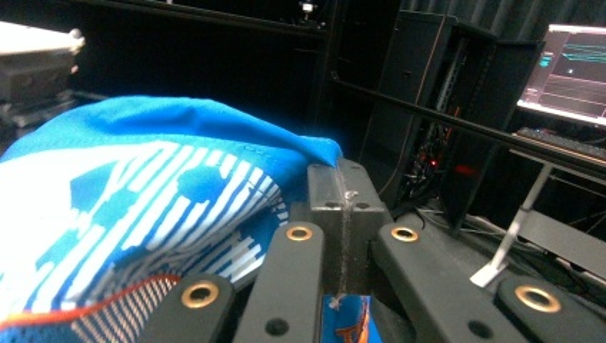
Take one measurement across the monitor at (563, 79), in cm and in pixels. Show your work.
Actual size ~ 36.7 cm
Opposite edges: (561, 117), (567, 26)
Size in the image = sqrt((567 - 561)**2 + (117 - 26)**2) = 91 px
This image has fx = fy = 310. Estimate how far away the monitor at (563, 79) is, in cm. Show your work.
Depth = focal length * actual size / size in the image = 310 * 36.7 / 91 = 125.0 cm
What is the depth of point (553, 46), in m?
1.29
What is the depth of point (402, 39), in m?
1.42
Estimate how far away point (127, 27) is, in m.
1.00
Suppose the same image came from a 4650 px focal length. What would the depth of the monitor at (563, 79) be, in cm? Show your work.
Depth = focal length * actual size / size in the image = 4650 * 36.7 / 91 = 1875.3 cm
